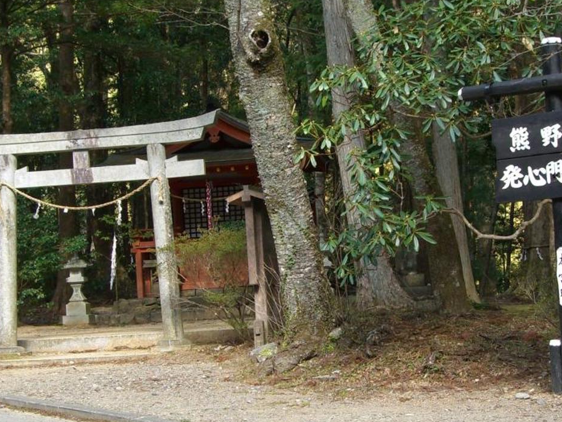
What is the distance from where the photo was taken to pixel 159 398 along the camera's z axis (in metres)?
11.3

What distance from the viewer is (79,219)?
28.8 metres

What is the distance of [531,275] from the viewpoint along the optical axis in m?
17.6

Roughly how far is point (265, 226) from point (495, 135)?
5.80 metres

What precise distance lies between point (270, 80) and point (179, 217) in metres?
12.2

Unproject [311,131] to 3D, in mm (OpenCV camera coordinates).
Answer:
(396, -1009, 12468)

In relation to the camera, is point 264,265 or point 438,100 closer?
point 438,100

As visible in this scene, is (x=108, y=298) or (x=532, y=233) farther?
(x=108, y=298)

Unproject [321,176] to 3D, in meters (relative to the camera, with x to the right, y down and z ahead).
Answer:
(0.80, -0.65, 18.91)

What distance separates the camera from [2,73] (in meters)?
26.0

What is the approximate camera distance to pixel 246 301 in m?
15.6

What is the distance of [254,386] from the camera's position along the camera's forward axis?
471 inches

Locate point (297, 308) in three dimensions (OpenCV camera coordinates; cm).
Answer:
(22, 133, 1309)

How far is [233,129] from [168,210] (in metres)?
5.96

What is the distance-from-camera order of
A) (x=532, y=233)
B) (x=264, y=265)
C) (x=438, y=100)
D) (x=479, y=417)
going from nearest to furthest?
(x=479, y=417) < (x=438, y=100) < (x=264, y=265) < (x=532, y=233)

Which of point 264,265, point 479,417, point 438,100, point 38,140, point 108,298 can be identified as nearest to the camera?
point 479,417

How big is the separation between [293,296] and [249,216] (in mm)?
1921

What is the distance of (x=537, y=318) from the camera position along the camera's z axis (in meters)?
13.1

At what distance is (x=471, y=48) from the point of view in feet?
36.0

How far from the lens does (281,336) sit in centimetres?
1349

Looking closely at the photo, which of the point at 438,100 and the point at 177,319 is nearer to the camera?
the point at 438,100

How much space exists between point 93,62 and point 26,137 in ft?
37.4

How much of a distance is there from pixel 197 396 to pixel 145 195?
18.8m
